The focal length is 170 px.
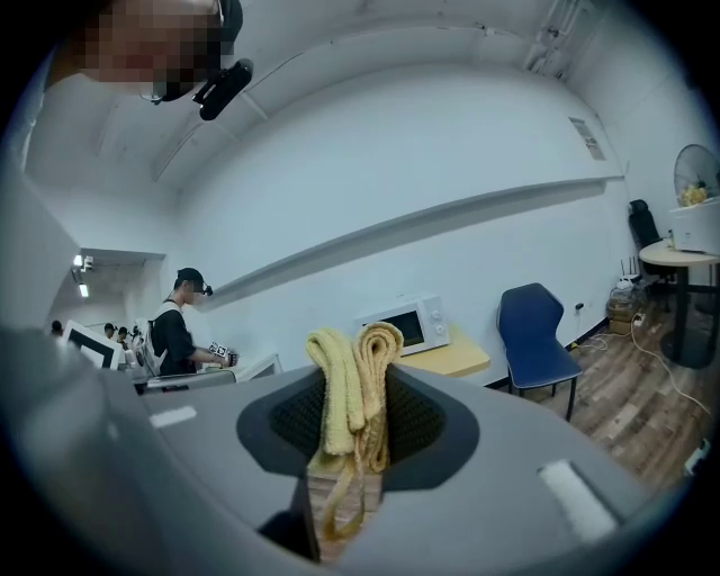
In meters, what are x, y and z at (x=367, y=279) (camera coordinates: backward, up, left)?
(-1.257, 0.034, -0.056)

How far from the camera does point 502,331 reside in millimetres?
983

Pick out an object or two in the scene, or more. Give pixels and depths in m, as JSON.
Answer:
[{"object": "microwave", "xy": [407, 324], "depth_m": 0.809}]

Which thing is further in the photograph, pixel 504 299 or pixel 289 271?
pixel 289 271

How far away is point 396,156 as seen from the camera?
3.424ft

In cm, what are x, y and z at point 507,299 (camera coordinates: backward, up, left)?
(-96.4, -11.0, -103.7)

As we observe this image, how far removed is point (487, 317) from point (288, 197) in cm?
179.4

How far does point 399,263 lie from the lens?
47.43 inches

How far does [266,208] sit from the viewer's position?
4.095 ft

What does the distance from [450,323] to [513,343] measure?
1.635 ft

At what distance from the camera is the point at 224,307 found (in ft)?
5.273

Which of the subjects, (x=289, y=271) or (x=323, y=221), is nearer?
(x=323, y=221)

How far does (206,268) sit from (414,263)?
6.639 ft

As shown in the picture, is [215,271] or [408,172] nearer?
[408,172]

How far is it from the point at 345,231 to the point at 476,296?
1.049 m

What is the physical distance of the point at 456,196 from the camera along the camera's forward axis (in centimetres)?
98.3

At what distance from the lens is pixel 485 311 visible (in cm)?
108.7

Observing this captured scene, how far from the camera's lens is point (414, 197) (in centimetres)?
103.3
